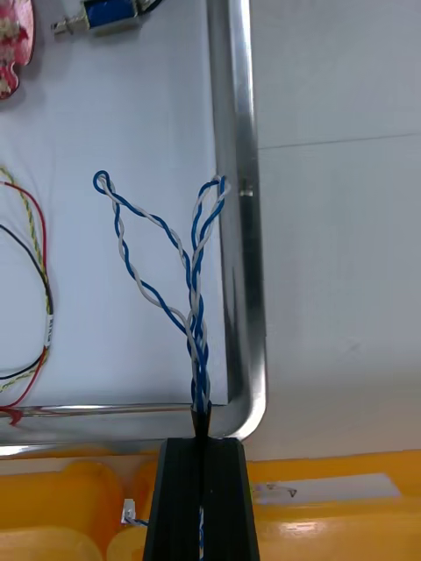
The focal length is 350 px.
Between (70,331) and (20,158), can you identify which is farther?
(70,331)

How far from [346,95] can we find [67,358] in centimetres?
25.6

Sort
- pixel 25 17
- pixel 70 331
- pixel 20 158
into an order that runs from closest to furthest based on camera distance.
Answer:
pixel 25 17 < pixel 20 158 < pixel 70 331

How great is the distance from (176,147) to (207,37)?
65 millimetres

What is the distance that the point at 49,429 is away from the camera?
0.248 meters

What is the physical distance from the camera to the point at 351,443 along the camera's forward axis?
0.861 ft

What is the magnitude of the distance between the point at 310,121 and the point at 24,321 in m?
0.234

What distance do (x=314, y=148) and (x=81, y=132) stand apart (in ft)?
0.483

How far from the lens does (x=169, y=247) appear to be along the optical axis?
231 millimetres

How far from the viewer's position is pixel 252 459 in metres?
0.269

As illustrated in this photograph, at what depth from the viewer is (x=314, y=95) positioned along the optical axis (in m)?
0.210

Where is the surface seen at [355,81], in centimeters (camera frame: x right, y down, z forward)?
(9.3, -12.1, 20.8)

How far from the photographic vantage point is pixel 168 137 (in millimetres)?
216

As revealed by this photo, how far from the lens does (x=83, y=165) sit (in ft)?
0.724

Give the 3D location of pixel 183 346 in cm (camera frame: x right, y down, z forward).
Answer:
(-1.4, 4.7, 24.4)

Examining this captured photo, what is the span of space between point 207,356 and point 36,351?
12.5 cm

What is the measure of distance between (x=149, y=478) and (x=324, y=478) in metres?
0.128

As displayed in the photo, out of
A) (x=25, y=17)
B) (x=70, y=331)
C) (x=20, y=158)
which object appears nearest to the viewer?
(x=25, y=17)

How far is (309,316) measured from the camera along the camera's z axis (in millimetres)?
242

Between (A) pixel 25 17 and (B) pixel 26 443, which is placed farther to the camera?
(B) pixel 26 443

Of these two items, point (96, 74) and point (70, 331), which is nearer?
point (96, 74)

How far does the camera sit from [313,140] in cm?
21.7

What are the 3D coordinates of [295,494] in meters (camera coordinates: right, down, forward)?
(0.061, 0.143, 0.229)
